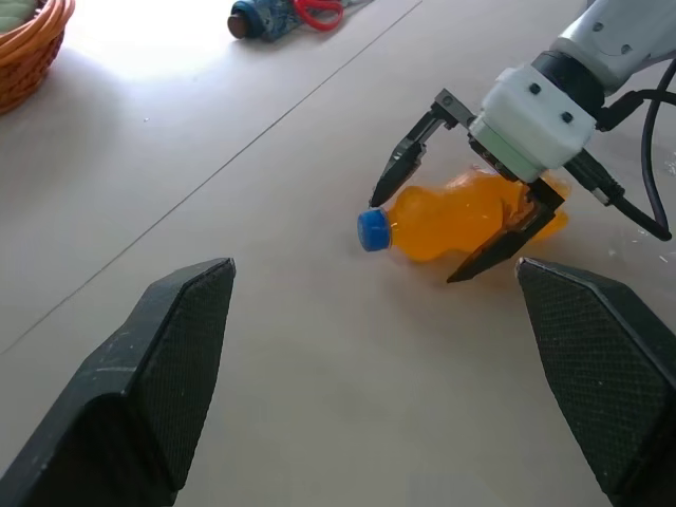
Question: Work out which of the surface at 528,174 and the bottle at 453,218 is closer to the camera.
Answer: surface at 528,174

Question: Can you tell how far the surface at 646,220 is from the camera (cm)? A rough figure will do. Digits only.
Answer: 23

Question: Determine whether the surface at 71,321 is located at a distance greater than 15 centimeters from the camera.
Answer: yep

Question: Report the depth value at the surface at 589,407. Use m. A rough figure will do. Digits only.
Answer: 0.07

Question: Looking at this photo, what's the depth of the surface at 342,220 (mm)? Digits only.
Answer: 326

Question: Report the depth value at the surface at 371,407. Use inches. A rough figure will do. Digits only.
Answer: 9

